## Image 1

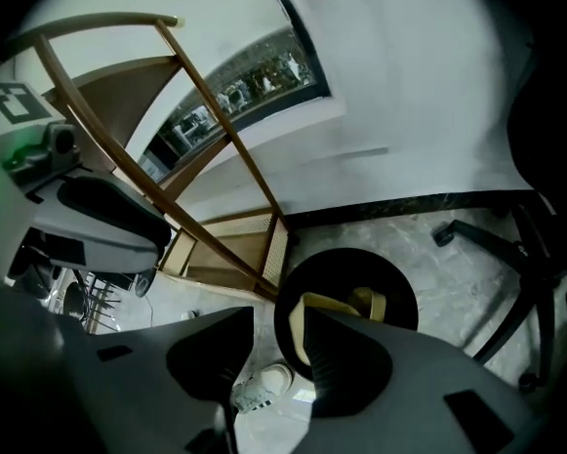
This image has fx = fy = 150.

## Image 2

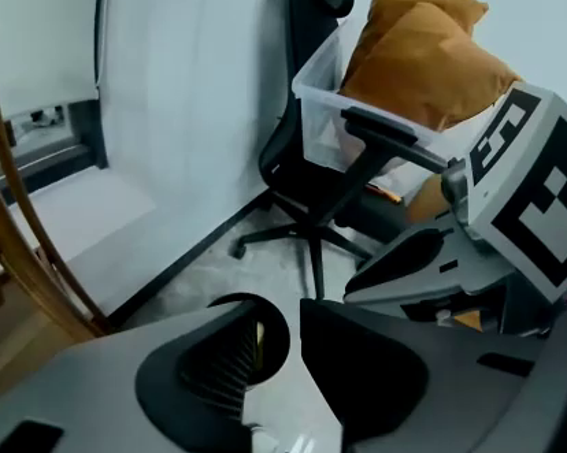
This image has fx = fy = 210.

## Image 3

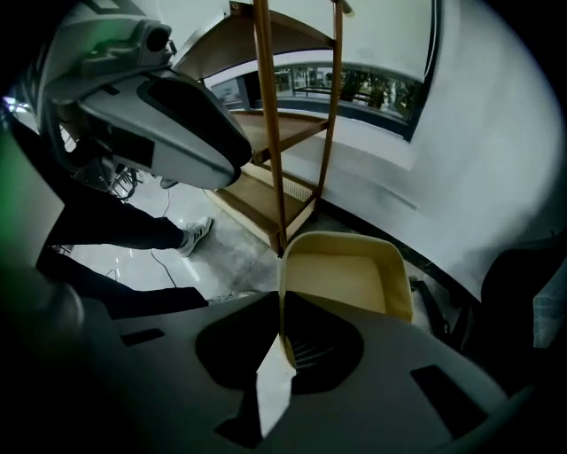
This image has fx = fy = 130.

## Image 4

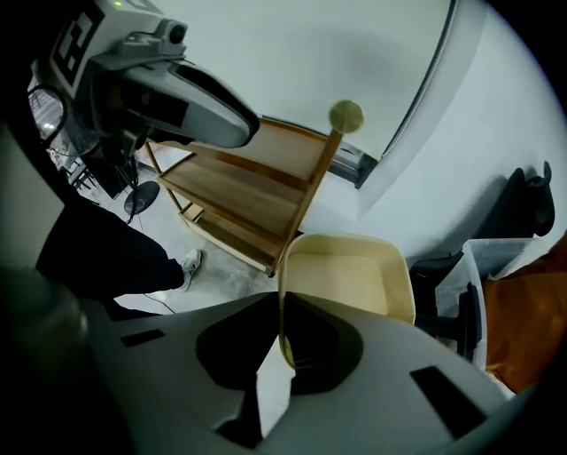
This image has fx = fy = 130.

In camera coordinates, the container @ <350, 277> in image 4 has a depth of 14.9 cm.
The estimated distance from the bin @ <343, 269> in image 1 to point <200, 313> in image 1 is 68.4 cm.
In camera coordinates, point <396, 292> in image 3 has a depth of 13.3 cm.
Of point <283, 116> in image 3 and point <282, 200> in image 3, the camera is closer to point <282, 200> in image 3.
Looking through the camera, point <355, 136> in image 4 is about 44.3 cm away.
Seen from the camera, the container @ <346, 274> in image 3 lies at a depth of 14.9 cm.
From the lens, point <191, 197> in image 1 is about 54.0 cm away.
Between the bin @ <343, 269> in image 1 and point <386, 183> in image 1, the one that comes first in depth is the bin @ <343, 269> in image 1.
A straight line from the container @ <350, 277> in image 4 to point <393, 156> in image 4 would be 56.3 cm long.
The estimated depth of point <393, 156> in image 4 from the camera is 41.2 cm.
